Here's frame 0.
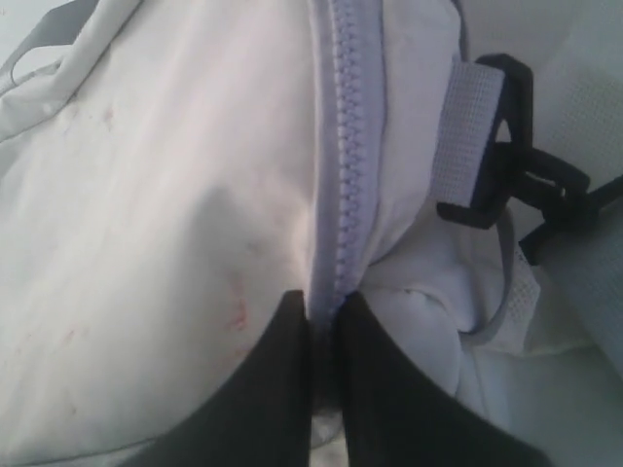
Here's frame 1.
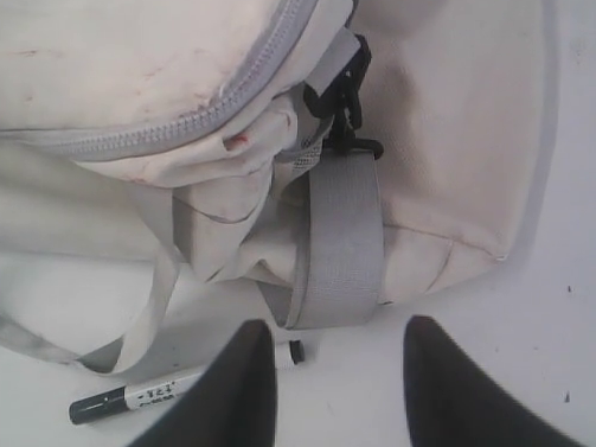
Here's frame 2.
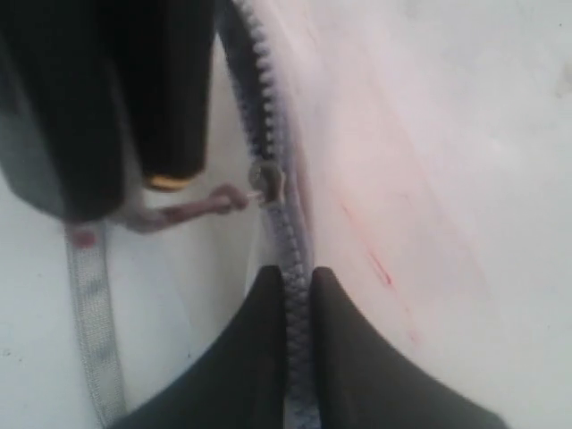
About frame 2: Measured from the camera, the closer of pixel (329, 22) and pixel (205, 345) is pixel (205, 345).
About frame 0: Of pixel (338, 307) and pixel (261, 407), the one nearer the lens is pixel (261, 407).
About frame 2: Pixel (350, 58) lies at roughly 0.289m from the camera.
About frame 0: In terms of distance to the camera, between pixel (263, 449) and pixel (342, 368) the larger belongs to pixel (342, 368).
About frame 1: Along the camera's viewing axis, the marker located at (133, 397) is 0.345m out.
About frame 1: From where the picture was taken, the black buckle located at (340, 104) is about 0.318m away.
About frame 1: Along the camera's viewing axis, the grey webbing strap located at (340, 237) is 0.302m out.
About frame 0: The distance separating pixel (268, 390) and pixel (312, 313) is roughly 0.029m.
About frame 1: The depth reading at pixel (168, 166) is 0.262m.
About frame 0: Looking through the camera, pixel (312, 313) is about 0.103m away.
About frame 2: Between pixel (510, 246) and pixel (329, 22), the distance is 0.186m.
